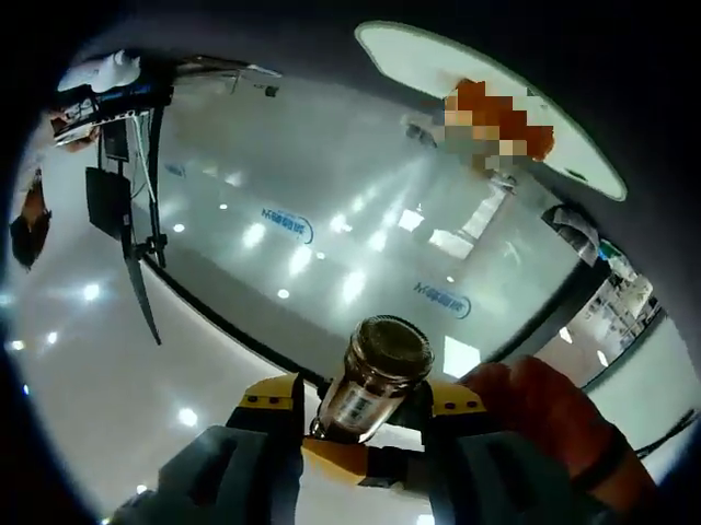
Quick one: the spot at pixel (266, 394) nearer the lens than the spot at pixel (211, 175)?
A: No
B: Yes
B
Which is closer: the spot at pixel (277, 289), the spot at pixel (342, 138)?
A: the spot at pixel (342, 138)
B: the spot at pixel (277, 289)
A
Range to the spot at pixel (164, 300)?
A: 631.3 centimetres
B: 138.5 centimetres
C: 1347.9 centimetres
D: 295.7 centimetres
B
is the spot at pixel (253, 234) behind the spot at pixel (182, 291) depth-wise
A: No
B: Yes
A
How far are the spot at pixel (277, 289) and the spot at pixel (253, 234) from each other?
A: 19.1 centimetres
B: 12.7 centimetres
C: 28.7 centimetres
C
